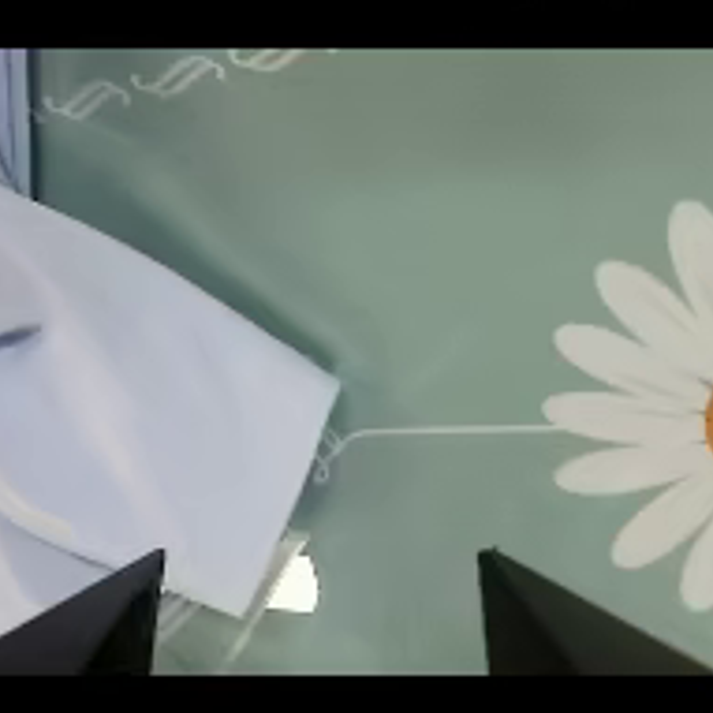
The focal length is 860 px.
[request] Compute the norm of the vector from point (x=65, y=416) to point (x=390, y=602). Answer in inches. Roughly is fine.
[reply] 5
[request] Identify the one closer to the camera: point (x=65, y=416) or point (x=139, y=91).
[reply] point (x=139, y=91)
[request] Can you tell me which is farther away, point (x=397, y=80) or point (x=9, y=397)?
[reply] point (x=9, y=397)
